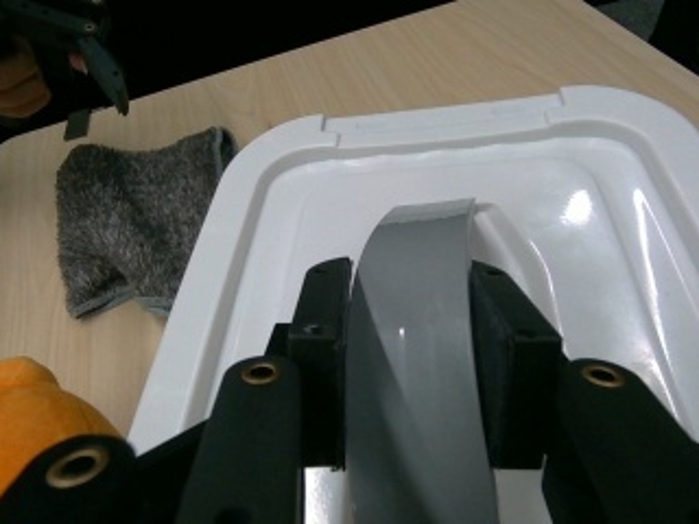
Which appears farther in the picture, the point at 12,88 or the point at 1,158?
the point at 1,158

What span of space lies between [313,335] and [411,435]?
22 millimetres

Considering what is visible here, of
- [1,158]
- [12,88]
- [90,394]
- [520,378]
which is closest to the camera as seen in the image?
[520,378]

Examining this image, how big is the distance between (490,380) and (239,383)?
0.130ft

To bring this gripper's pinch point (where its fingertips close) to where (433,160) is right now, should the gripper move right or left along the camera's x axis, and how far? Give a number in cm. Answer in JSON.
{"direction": "right", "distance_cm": 2.2}

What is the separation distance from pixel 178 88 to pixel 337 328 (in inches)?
18.96

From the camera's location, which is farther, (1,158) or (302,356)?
(1,158)

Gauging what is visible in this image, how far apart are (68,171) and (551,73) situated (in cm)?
40.1

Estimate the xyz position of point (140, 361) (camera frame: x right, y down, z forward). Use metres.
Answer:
(-0.129, 0.061, 0.294)

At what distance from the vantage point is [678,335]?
0.375ft

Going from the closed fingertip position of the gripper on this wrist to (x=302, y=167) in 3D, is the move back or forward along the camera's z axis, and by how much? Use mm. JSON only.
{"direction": "forward", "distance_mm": 76}

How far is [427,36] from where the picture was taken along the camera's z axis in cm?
47.6

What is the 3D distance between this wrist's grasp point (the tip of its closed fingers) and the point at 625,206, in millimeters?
96

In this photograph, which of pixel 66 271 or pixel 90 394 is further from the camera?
pixel 66 271

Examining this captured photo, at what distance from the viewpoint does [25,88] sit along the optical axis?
313 millimetres

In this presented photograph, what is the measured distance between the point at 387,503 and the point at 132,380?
258 millimetres

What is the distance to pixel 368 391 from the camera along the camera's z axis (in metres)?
0.078

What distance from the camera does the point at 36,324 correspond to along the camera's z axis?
32.5cm

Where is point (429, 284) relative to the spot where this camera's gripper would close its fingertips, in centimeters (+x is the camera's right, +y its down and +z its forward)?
(0.4, -0.2, -2.5)

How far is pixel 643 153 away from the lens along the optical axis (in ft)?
0.537

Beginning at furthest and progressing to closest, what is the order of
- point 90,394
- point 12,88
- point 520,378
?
point 12,88 → point 90,394 → point 520,378

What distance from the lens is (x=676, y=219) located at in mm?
139

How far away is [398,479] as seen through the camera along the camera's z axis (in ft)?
0.234

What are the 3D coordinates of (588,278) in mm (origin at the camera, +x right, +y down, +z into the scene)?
(72, 5, 142)

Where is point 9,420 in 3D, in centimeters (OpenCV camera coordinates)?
(-12.7, 5.9, 17.8)

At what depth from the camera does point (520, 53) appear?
435mm
